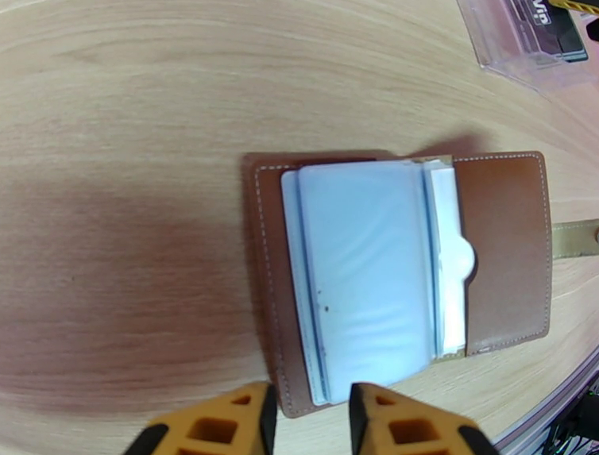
How far is the open brown leather card holder at pixel (504, 244) located from point (317, 97)? Answer in inches.

5 in

How far is point (306, 210) located from point (167, 156)? Answer in inches.

2 in

At what distance from the camera does the open brown leather card holder at pixel (504, 244) appear? Answer in inches.

6 in

Is the separation between point (317, 97) and the camera under 3 in? (yes/no)

no

